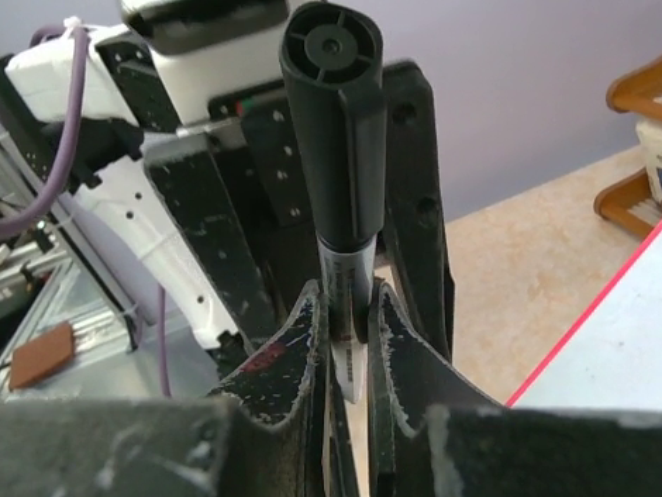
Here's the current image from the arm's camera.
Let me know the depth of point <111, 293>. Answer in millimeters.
About 869 mm.
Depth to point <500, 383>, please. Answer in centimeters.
About 56.3 cm.
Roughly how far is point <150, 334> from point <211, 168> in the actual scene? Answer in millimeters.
About 775 mm.
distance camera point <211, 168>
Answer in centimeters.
About 17.1 cm.
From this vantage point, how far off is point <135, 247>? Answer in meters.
About 0.530 m.
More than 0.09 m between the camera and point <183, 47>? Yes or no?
Yes.
